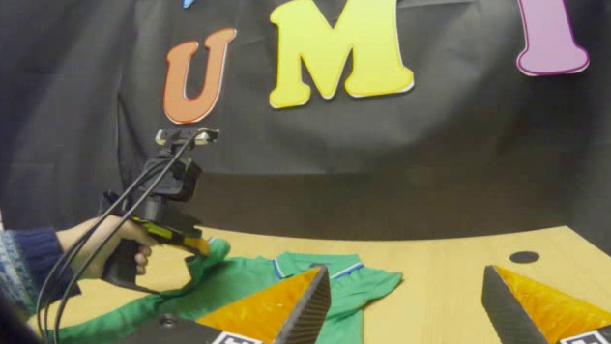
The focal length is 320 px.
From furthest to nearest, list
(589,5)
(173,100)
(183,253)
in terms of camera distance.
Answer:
(173,100)
(183,253)
(589,5)

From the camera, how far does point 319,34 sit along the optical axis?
661 millimetres

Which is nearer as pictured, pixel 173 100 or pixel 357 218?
pixel 357 218

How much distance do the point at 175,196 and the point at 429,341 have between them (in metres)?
0.360

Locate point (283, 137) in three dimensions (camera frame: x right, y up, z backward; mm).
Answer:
(-51, 86, -709)

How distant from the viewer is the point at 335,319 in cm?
36.5

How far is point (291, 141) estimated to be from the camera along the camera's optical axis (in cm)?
70.0

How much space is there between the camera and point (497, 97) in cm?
47.0

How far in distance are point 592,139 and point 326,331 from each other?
1.967 ft

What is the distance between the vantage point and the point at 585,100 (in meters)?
0.388

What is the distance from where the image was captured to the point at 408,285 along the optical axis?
1.450ft

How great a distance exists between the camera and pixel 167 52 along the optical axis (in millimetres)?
957

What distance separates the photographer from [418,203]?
1.987ft

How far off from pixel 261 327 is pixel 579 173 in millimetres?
640

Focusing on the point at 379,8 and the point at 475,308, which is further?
the point at 379,8

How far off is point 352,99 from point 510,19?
0.374 m

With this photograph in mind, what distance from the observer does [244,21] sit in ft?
2.585

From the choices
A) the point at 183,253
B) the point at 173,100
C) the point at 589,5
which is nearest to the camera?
the point at 589,5

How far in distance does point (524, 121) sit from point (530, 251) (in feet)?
0.929

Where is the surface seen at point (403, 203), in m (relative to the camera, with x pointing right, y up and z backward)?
(0.199, -0.076, -0.618)

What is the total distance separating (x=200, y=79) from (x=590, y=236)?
1.096 m

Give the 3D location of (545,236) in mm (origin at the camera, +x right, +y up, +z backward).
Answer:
(462, -167, -475)

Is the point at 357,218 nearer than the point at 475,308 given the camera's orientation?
No
